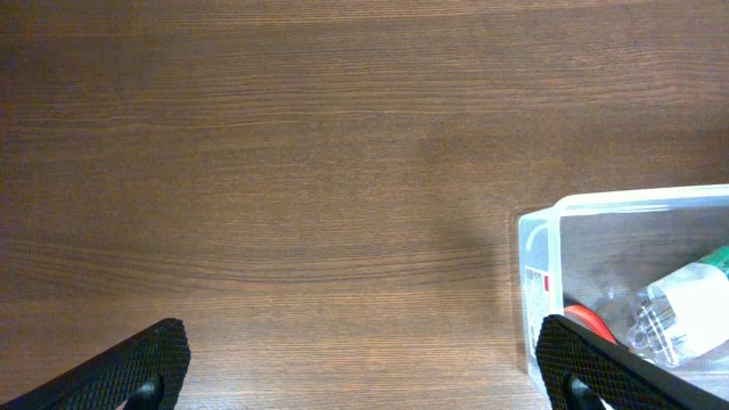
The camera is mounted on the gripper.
Question: Estimate, in the real 3D scene, the distance from pixel x=545, y=290 to pixel x=70, y=189. Use inches. Leave out the unit.
Answer: 18.4

Question: Pixel x=545, y=290 — depth (inches)? Leave out the unit.
Answer: 11.0

Question: What's the range from the camera to pixel x=297, y=164 (inches)? Leave out the unit.
Answer: 14.9

Question: What depth does the camera see pixel x=297, y=305 at (inches)? Leave out the unit.
Answer: 14.5

Question: What depth would a depth sensor at the camera report for pixel x=220, y=301 (inches)? Leave out the unit.
Answer: 14.6

